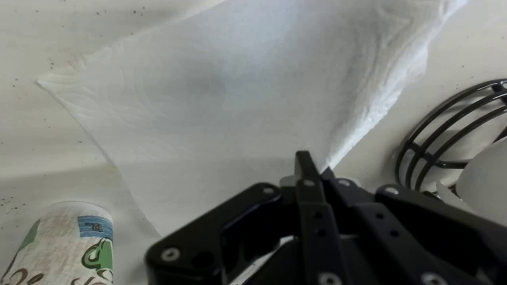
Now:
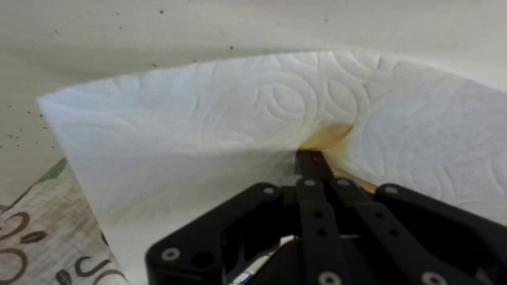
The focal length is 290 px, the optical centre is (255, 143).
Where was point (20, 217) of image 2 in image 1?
[20, 273]
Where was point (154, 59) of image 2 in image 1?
[78, 138]
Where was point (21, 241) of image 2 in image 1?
[28, 284]
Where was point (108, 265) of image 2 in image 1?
[93, 280]
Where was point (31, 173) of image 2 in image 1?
[2, 256]
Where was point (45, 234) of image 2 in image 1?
[42, 275]
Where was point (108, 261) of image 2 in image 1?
[93, 278]
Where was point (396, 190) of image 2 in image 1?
on the gripper
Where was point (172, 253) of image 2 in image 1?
on the gripper
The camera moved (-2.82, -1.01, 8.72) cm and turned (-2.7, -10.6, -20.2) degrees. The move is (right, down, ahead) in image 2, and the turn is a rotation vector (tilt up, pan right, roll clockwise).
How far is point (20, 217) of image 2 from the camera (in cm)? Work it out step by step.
Match in image 1: (20, 273)
Lens distortion: small
Corrected for the turn = (20, 273) rotated by (2.7, 10.6, 20.2) degrees = (77, 174)
Shift in x = 77 - 20 = 57 px
Pixels from centre = 77 - 255 = -178 px
Depth = (focal length * move right - pixels from centre * move ahead) / shift = (290 * (-2.82) - (-178) * 8.72) / 57 = (-817.8 - (-1552.16)) / 57 = 734.36 / 57 = 12.9 cm
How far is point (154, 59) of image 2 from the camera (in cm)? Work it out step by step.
Match in image 1: (78, 138)
Lens distortion: small
Corrected for the turn = (78, 138) rotated by (2.7, 10.6, 20.2) degrees = (157, 78)
Shift in y = 78 - 59 = 19 px
Pixels from centre = 78 - 143 = -65 px
Depth = (focal length * move down - pixels from centre * move ahead) / shift = (290 * (-1.01) - (-65) * 8.72) / 19 = (-292.9 - (-566.8)) / 19 = 273.9 / 19 = 14.4 cm
